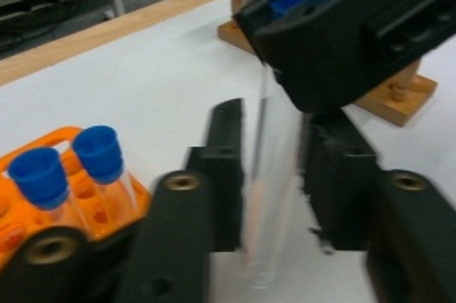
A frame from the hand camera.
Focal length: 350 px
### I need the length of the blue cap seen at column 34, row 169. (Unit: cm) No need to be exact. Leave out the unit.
2

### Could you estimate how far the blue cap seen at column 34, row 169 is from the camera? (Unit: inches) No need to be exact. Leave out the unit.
5

